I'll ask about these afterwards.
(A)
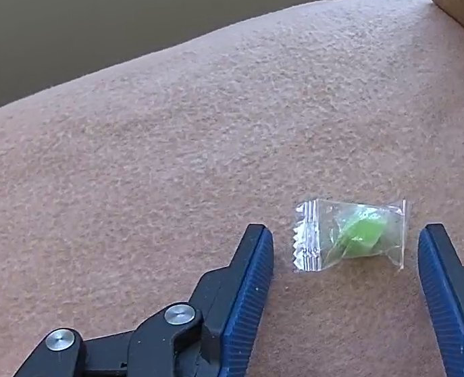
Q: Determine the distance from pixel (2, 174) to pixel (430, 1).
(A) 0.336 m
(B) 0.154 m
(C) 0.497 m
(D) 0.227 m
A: D
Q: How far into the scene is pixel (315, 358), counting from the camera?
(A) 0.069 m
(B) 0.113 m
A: B
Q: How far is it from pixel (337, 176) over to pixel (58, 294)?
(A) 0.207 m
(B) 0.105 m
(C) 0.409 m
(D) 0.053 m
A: B
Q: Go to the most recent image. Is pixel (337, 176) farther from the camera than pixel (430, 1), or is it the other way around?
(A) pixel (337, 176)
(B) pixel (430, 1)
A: B
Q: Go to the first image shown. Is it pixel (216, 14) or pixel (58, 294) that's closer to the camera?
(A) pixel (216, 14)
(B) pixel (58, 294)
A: B
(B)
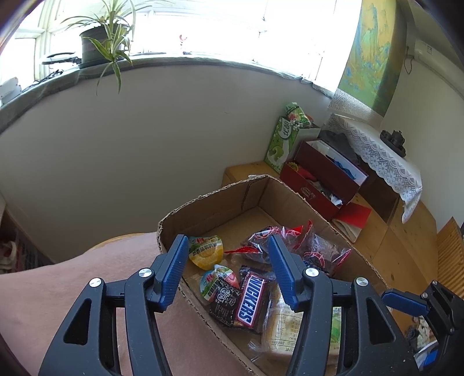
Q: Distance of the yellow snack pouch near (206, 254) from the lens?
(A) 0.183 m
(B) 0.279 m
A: A
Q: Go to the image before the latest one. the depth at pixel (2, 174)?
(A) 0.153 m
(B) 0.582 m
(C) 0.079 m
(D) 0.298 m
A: A
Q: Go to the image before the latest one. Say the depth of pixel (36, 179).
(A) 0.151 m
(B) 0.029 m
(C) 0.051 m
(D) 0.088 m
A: A
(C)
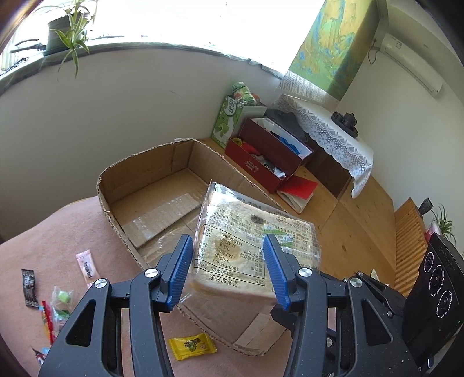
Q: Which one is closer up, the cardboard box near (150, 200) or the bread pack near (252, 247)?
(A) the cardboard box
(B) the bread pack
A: B
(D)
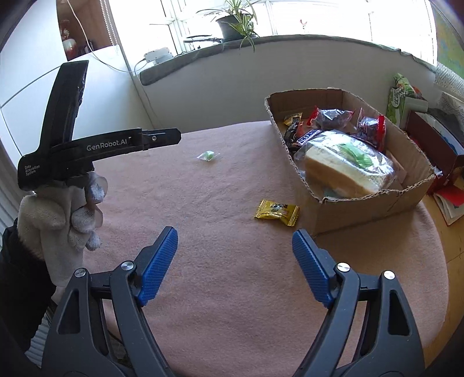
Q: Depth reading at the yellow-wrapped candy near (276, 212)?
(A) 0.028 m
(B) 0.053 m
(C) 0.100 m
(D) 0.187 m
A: D
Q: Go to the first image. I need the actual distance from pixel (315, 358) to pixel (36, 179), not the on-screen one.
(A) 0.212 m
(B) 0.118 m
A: B
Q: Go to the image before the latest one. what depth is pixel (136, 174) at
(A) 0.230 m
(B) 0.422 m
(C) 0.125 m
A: A
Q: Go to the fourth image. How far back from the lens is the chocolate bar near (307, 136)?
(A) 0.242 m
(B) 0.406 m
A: A
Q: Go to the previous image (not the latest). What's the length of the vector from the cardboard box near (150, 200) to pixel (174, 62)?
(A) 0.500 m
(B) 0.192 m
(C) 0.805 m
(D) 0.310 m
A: A
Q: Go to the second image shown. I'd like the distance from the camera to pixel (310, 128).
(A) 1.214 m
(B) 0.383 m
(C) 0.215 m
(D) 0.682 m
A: D
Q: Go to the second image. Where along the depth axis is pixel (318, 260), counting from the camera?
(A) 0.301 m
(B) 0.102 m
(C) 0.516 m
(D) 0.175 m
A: D
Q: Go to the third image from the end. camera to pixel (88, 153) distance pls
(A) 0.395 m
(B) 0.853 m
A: A
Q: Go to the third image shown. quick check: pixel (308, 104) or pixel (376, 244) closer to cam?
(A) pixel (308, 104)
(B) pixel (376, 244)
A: B
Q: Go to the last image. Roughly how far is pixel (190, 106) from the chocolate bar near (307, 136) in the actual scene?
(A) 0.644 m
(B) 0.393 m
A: A
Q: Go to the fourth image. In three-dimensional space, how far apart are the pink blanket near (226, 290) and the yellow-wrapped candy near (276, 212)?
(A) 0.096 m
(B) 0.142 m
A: A
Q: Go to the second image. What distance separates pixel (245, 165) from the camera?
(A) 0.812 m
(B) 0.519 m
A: A
